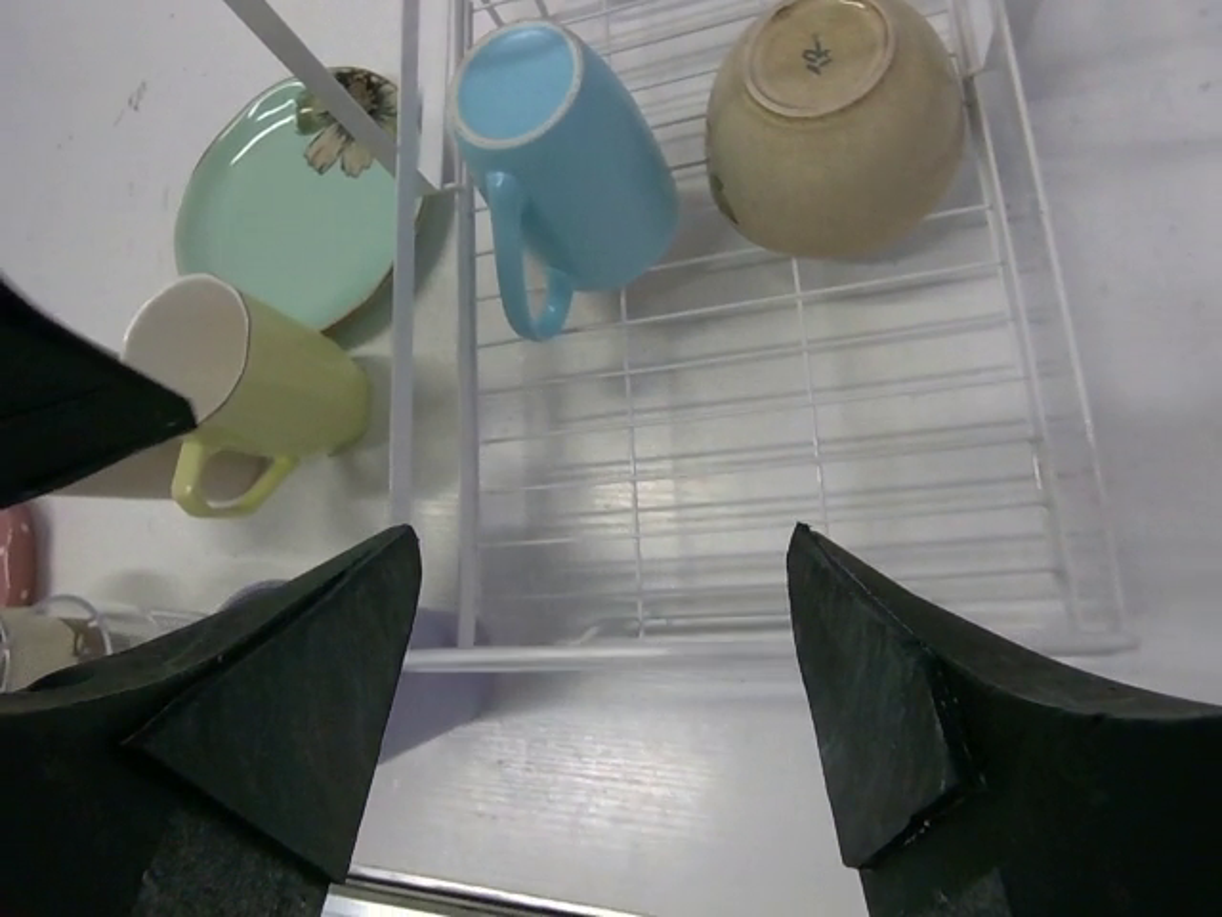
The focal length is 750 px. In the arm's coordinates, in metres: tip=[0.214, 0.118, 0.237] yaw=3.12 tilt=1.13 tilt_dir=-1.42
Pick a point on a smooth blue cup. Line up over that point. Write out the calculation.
Smooth blue cup: pixel (564, 153)
Spot straight below the gripper: (779, 594)
Gap right in the picture ≈ -0.056 m
Gap up in the picture ≈ 0.164 m
Picture right, in the arm's axes = (cos(yaw), sin(yaw)) = (cos(3.12), sin(3.12)) = (-1.000, 0.022)
Picture up, in the arm's axes = (-sin(yaw), cos(yaw)) = (-0.022, -1.000)
Move = gap right × picture right + gap up × picture up = -0.056 × (-1.000, 0.022) + 0.164 × (-0.022, -1.000) = (0.052, -0.165) m
Goal = tip + move = (0.214, 0.118) + (0.052, -0.165) = (0.266, -0.047) m
Length of the move = √(0.052² + (-0.165)²) = 0.173 m
Lined up before the move (within 0.02 m)? 0.173 ≥ 0.02, so no
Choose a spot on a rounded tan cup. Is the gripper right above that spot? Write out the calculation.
Rounded tan cup: pixel (833, 125)
Spot straight below the gripper: (779, 594)
Gap right in the picture ≈ 0.044 m
Gap up in the picture ≈ 0.175 m
Picture right, in the arm's axes = (cos(yaw), sin(yaw)) = (cos(3.12), sin(3.12)) = (-1.000, 0.022)
Picture up, in the arm's axes = (-sin(yaw), cos(yaw)) = (-0.022, -1.000)
Move = gap right × picture right + gap up × picture up = 0.044 × (-1.000, 0.022) + 0.175 × (-0.022, -1.000) = (-0.048, -0.174) m
Goal = tip + move = (0.214, 0.118) + (-0.048, -0.174) = (0.166, -0.056) m
Length of the move = √((-0.048)² + (-0.174)²) = 0.180 m
Lined up (within 0.02 m)? 0.180 ≥ 0.02, so no
